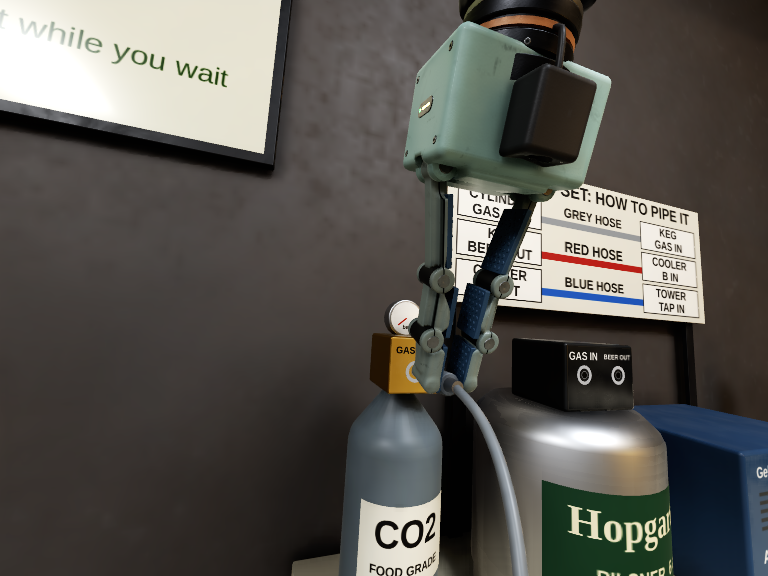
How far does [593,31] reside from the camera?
0.709m

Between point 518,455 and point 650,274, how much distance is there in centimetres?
56.5

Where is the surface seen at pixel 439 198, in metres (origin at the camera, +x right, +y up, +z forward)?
(0.032, 0.052, 0.176)

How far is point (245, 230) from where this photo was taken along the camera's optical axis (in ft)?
1.427

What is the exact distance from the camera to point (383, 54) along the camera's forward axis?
0.532 meters

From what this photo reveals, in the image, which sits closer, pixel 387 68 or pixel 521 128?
pixel 521 128

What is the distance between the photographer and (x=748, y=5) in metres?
0.946

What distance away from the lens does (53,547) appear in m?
0.341

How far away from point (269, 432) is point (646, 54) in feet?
3.909

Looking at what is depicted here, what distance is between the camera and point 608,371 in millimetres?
347

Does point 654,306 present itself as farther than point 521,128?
Yes

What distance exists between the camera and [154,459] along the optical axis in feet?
1.237

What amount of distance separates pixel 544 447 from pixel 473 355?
0.188 m

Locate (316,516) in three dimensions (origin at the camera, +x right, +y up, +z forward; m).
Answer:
(-0.096, -0.324, 0.427)

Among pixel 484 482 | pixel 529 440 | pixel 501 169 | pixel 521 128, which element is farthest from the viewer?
pixel 484 482

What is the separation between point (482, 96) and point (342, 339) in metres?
0.377

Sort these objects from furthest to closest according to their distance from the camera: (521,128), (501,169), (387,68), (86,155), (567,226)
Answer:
1. (567,226)
2. (387,68)
3. (86,155)
4. (501,169)
5. (521,128)

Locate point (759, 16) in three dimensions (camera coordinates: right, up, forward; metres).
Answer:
(1.196, 0.865, 0.961)

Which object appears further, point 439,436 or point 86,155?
point 86,155

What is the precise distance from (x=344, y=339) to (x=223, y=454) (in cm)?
21.7

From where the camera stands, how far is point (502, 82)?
0.146 metres

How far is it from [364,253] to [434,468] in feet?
1.019

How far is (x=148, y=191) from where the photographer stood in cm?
40.3
